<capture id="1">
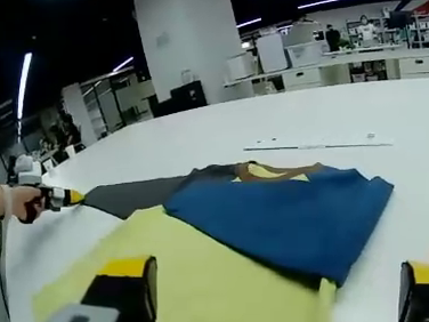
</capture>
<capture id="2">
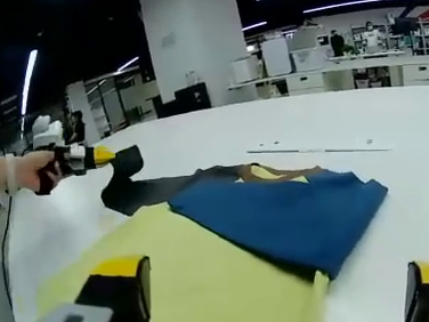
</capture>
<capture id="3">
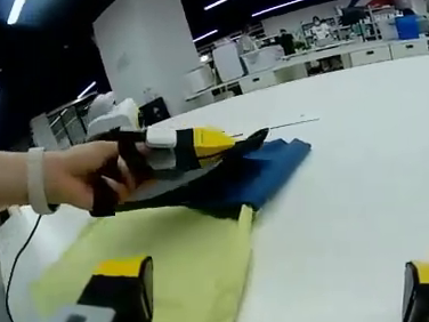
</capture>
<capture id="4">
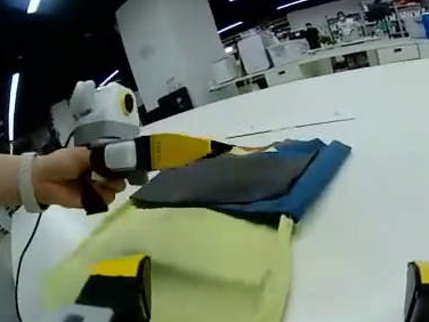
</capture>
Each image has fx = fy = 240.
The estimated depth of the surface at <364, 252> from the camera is fourteen centimetres.
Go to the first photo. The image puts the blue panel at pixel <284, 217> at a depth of twenty-four centimetres.
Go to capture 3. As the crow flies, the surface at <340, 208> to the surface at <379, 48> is two hundred eighteen centimetres.
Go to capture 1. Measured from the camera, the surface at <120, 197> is forty-eight centimetres away.
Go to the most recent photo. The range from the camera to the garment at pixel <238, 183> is thirty centimetres.
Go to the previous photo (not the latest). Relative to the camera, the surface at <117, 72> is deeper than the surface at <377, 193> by two hundred eighty-five centimetres.
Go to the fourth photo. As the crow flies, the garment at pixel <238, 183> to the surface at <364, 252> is eighteen centimetres.
